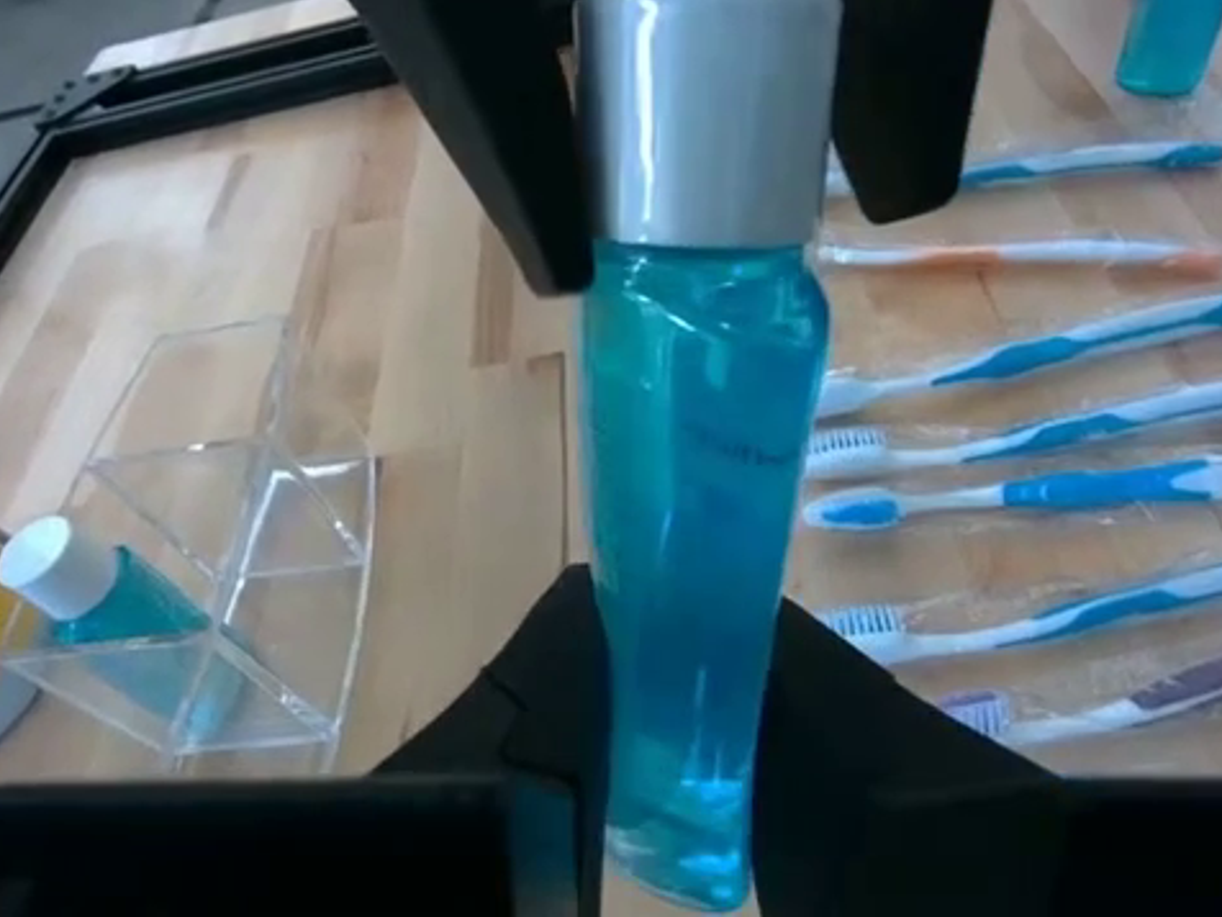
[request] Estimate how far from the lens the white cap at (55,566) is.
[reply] Depth: 23 cm.
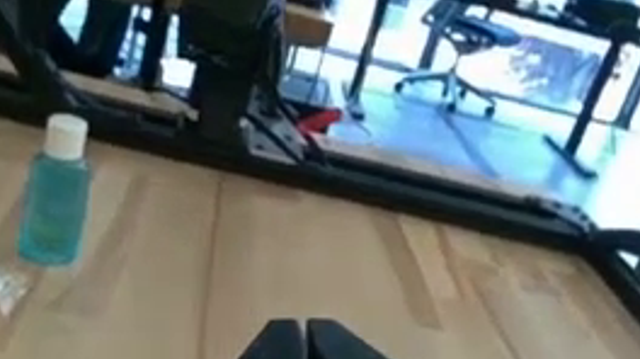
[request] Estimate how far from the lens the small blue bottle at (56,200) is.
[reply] Depth: 47 cm.
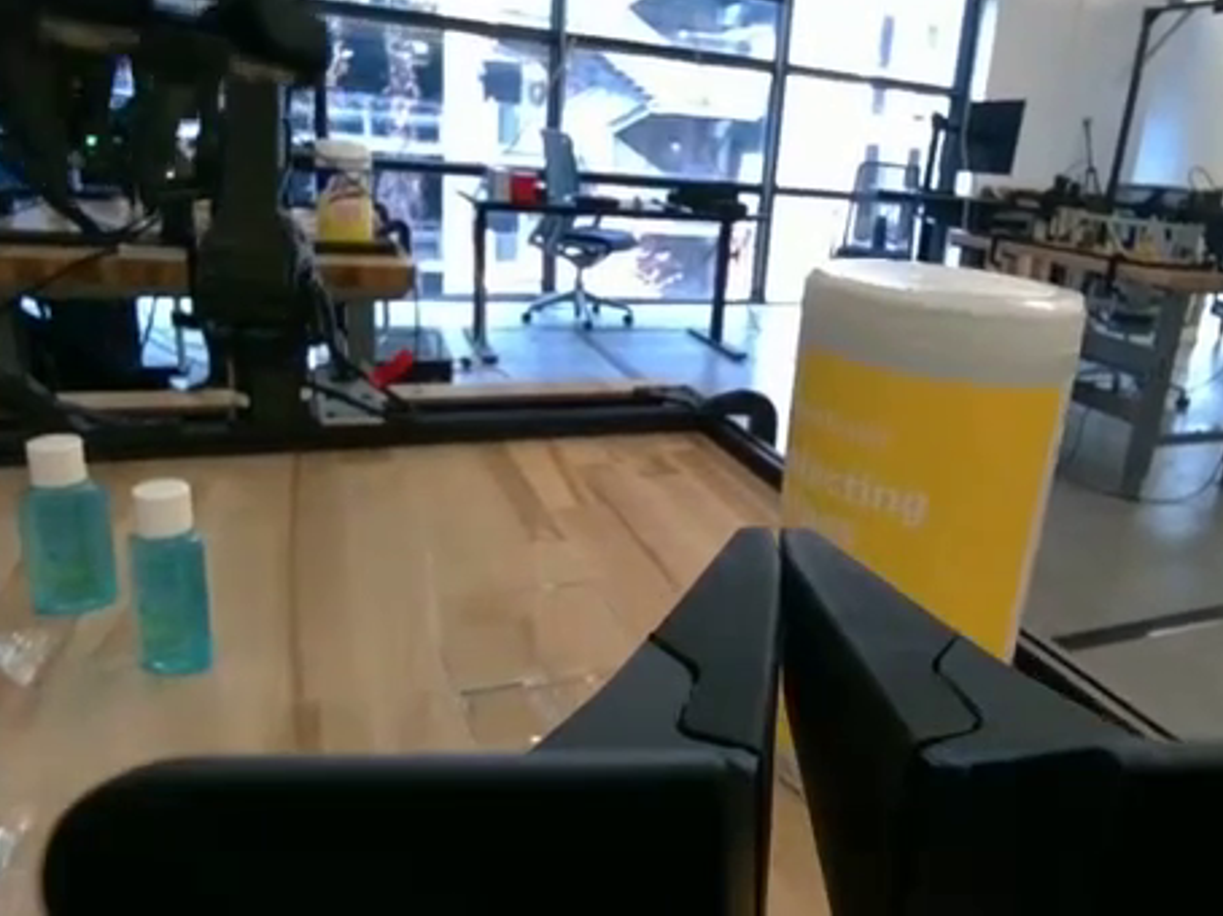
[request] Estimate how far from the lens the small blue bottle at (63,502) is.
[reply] Depth: 43 cm.
